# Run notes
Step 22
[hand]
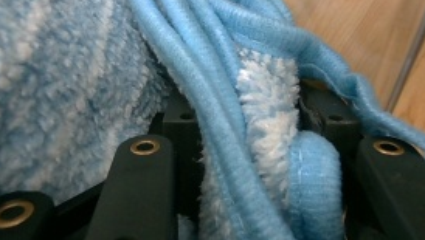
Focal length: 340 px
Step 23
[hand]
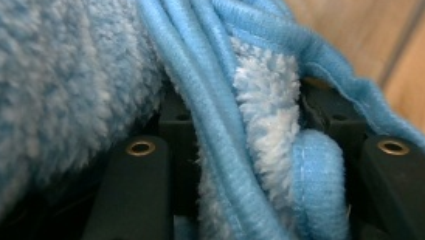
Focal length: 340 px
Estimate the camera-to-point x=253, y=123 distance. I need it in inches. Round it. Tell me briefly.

It's 3 inches away.

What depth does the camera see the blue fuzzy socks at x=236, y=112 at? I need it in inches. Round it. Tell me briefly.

Looks like 3 inches.

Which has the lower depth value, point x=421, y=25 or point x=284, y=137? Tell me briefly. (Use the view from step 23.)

Point x=284, y=137, it seems.

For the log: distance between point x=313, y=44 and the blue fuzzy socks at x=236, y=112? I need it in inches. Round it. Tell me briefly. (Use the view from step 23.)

Around 1 inch.

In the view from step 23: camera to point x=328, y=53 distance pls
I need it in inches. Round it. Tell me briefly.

Its depth is about 3 inches.

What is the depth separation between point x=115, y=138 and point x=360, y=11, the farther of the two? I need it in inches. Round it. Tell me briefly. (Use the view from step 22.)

Around 4 inches deeper.

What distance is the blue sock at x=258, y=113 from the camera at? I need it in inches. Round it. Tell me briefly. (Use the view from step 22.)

Approximately 3 inches.

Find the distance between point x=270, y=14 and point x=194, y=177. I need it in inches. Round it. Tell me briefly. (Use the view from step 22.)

Just about 2 inches.

